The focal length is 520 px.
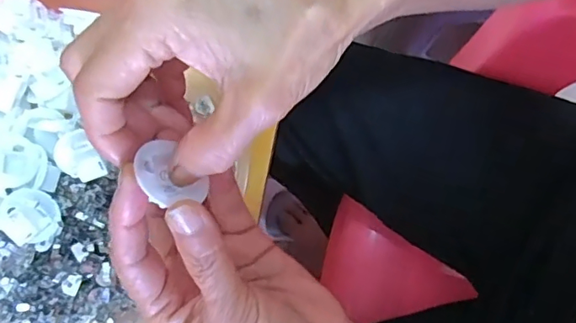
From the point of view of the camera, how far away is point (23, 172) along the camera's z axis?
0.308 metres

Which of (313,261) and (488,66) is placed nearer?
(488,66)

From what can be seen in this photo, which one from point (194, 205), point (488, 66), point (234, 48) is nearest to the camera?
point (234, 48)

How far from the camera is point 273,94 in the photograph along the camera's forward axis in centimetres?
18.9

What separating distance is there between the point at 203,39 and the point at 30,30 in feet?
0.660

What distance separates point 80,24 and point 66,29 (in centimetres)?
1.2

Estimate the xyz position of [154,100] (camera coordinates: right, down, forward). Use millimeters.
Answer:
(-61, -28, 237)

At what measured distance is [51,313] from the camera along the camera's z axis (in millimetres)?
313

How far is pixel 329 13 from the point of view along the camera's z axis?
0.188 metres

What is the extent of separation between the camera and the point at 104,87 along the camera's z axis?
188 mm

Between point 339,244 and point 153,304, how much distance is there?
12.23 inches

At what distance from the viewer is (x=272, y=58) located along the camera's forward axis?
0.615ft

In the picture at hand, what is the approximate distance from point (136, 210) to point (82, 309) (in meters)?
0.143

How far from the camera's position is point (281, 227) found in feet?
2.648

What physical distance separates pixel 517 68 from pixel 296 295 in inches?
12.19

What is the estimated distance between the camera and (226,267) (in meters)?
0.212

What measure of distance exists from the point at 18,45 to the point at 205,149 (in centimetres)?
20.1

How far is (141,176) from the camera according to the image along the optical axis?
20.6cm

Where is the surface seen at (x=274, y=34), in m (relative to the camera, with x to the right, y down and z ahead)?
(-0.005, -0.046, 0.187)

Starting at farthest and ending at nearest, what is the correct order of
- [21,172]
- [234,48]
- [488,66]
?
[488,66] > [21,172] > [234,48]

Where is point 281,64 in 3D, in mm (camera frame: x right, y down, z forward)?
(-2, -35, 188)

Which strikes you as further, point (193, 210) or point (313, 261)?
point (313, 261)

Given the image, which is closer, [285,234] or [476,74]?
[476,74]
